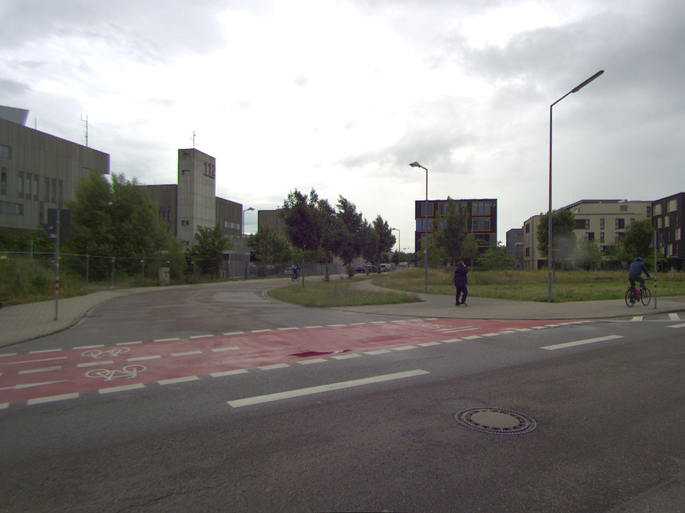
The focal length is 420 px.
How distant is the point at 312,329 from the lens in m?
9.83

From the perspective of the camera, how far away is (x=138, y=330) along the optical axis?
33.3 feet

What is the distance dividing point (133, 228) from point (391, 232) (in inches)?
1714

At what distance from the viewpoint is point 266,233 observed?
53.2 metres

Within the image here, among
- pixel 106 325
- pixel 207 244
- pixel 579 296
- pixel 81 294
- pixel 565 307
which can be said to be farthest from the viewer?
pixel 207 244

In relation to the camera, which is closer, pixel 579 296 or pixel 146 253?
pixel 579 296

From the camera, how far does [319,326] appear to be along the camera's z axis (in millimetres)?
10476

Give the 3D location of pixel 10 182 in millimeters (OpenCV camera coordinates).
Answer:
(-53198, -11396, 70803)

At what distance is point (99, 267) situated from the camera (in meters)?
32.4

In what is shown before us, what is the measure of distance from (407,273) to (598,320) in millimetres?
30913

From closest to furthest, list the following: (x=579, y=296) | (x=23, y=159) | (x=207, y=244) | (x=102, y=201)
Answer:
(x=579, y=296), (x=102, y=201), (x=207, y=244), (x=23, y=159)

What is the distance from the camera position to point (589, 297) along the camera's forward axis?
60.5 ft

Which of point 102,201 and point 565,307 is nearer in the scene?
point 565,307

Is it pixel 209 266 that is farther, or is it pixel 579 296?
pixel 209 266

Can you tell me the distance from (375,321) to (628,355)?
237 inches

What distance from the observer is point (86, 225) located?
31896 mm

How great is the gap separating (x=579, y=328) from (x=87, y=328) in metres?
11.9

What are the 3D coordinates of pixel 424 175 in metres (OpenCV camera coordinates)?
(4.91, -4.64, 24.91)

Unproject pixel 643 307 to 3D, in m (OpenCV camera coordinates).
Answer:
(11.12, 1.79, 14.96)

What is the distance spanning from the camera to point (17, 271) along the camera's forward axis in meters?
19.4

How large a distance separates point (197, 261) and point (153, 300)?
78.3ft

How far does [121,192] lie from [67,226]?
23.2 m

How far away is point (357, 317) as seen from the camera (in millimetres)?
12335
